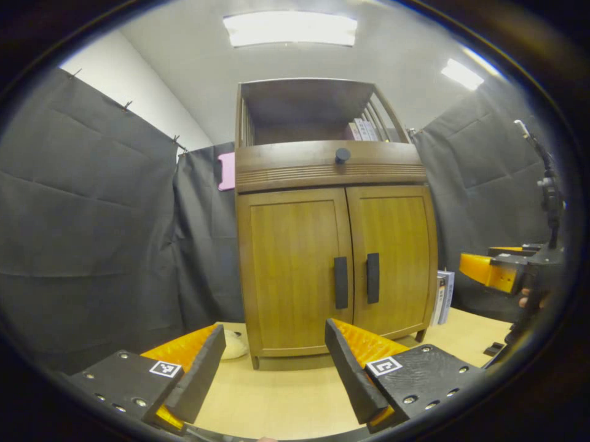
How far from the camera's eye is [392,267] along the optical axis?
0.36 metres

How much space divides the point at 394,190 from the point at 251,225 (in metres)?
0.30

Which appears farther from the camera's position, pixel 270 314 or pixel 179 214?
pixel 179 214

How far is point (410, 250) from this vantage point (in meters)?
0.36

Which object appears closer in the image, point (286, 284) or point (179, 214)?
point (286, 284)

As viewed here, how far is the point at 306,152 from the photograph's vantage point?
38.0 cm

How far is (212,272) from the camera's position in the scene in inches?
34.39

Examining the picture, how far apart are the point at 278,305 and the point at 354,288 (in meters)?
0.15

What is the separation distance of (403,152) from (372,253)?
0.28 m

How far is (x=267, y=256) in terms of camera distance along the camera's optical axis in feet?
1.15

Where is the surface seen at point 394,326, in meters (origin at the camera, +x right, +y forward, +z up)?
(0.233, 0.340, -0.260)

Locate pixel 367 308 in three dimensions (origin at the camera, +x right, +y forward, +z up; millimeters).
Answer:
(151, 343, -196)

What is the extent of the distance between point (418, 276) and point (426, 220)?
140 millimetres

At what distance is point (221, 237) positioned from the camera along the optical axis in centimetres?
90.5

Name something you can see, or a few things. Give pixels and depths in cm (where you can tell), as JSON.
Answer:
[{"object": "light wooden worktop", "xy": [281, 399]}, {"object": "round dark knob", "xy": [342, 155], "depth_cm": 37.1}]

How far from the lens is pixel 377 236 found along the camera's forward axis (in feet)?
1.19

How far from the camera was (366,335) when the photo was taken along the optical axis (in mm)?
103
